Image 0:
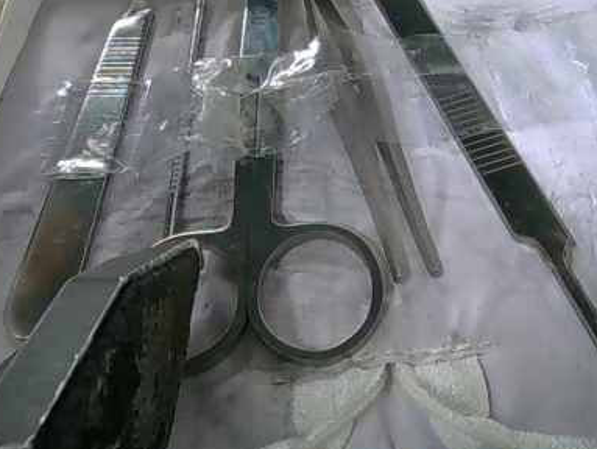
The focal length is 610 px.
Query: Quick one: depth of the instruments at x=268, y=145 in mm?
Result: 126 millimeters.
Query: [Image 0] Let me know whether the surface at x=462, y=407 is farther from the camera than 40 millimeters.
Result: Yes.
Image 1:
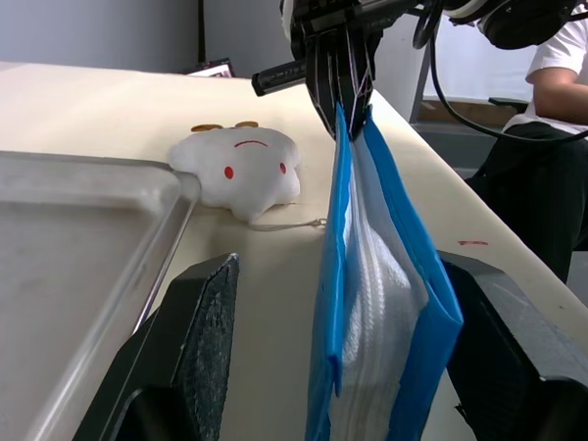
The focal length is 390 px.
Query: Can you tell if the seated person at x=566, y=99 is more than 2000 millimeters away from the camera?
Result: No.
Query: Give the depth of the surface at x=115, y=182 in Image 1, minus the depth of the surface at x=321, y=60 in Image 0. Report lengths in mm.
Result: 126 millimeters.
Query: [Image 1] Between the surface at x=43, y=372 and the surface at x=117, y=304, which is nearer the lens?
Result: The surface at x=43, y=372.
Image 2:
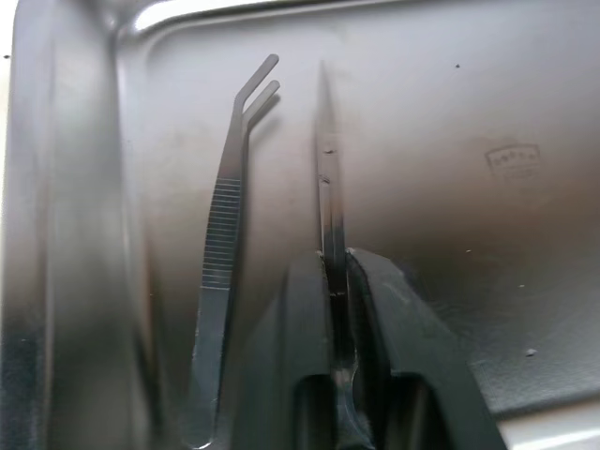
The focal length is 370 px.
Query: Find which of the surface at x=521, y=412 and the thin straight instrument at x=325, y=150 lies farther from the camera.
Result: The thin straight instrument at x=325, y=150.
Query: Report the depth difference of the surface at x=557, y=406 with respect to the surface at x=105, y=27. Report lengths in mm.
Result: -34 millimeters.
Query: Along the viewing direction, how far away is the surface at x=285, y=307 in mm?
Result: 70 millimeters.
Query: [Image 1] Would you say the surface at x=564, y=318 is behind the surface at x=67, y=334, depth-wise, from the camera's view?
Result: Yes.
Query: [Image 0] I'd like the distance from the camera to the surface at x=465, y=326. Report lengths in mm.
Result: 94 millimeters.
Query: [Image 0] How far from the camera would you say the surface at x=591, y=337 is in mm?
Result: 92 millimeters.
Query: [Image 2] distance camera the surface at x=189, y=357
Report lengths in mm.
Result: 98 millimeters.
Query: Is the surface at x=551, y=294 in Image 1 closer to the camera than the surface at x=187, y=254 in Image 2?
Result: No.
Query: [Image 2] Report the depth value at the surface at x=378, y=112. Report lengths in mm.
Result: 134 millimeters.
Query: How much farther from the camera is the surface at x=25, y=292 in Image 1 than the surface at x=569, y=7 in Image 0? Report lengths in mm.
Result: 38 millimeters.
